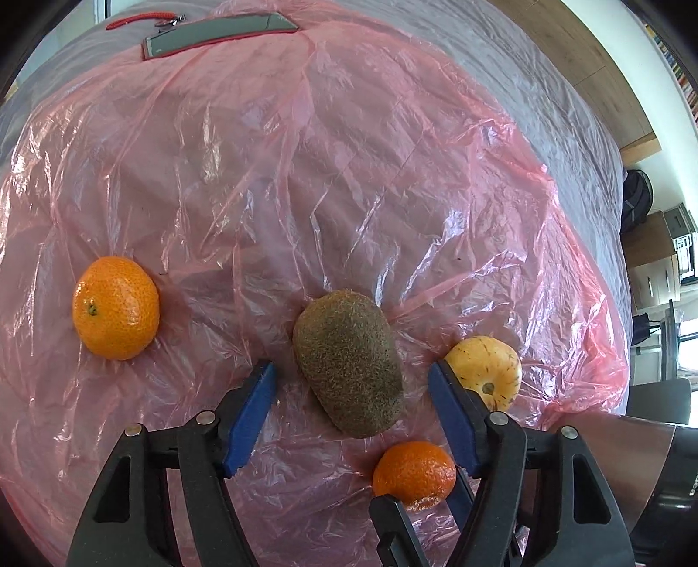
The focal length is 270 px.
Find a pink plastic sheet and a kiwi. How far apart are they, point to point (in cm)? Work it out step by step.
Pink plastic sheet: pixel (267, 174), depth ~ 11.4 cm
Kiwi: pixel (347, 359), depth ~ 10.6 cm
Gap across the image ~ 9.2 cm
Depth gap = 11.4 - 10.6 = 0.8 cm
Straight-line distance = sqrt(gap across the image**2 + depth gap**2) = sqrt(9.2**2 + 0.8**2) = 9.2 cm
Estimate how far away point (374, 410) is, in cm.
11.0
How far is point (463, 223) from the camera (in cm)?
15.3
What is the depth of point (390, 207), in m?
0.14
